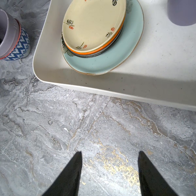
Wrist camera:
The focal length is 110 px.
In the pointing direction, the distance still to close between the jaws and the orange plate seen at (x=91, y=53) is 17.3 centimetres.
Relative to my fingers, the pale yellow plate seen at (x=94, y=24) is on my left.
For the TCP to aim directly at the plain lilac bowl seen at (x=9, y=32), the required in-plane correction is 24.4 centimetres to the left and 9.6 centimetres up.
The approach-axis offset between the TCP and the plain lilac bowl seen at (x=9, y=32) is 24.9 centimetres.
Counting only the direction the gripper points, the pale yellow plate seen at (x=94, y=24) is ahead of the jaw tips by 22.3 centimetres.
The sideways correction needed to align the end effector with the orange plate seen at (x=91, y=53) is 3.4 centimetres to the left.
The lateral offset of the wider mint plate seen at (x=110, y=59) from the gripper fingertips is 0.6 centimetres to the right.
